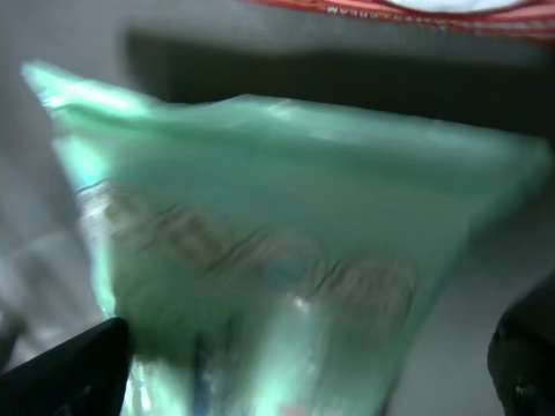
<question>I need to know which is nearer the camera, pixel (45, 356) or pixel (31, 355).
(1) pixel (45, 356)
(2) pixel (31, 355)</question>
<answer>(1) pixel (45, 356)</answer>
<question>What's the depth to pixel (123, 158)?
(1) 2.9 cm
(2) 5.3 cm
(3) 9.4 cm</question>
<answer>(3) 9.4 cm</answer>
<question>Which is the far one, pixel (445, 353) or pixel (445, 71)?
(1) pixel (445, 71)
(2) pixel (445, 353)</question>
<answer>(2) pixel (445, 353)</answer>
